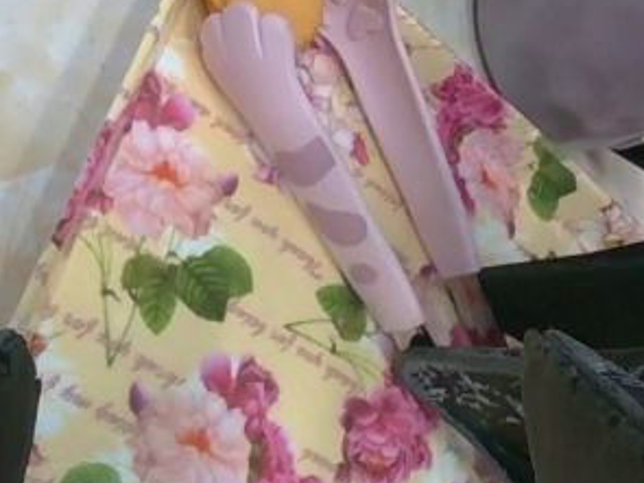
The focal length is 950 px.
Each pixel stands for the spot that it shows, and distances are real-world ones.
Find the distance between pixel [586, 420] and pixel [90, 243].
5.3 inches
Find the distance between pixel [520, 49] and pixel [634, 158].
2.7 inches
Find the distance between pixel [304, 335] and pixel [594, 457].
5.6 inches
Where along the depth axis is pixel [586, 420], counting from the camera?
4.7 inches
